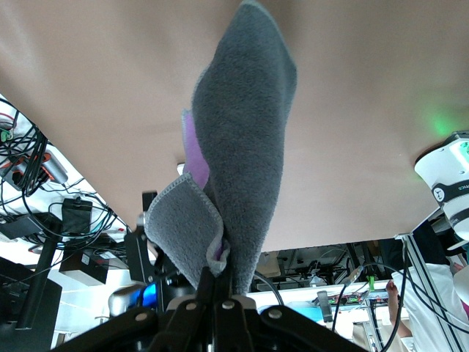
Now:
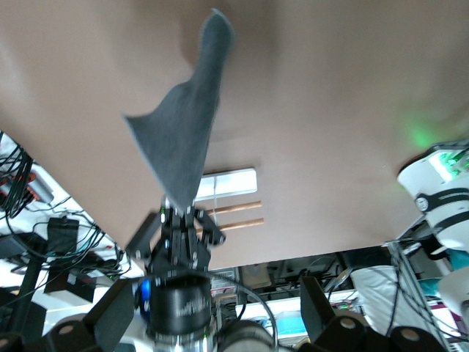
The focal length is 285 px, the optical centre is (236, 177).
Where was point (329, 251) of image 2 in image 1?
[340, 241]
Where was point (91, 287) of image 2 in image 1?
[104, 268]
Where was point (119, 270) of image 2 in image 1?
hidden
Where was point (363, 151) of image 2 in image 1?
[379, 138]
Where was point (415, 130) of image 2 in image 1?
[435, 116]
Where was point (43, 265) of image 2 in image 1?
[58, 244]
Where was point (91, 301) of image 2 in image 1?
[104, 282]
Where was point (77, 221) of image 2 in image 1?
[90, 202]
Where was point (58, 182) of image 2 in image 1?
[72, 163]
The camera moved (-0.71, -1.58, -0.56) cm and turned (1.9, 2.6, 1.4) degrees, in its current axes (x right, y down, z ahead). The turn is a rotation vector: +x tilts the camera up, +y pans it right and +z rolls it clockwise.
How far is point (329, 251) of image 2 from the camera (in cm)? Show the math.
Match in image 1: (340, 241)
Lens distortion: small
Without the rotation = (340, 241) rotated by (-1.9, -2.6, -1.4) degrees = (328, 248)
Parallax in y = 248 - 251 = -3 px, too small to triangulate
Depth ~ 137.0 cm
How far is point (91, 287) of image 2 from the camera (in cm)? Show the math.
Match in image 1: (104, 268)
Lens distortion: small
Without the rotation = (104, 268) rotated by (-1.9, -2.6, -1.4) degrees = (89, 284)
Parallax in y = 284 - 287 = -3 px, too small to triangulate
Depth ~ 126.0 cm
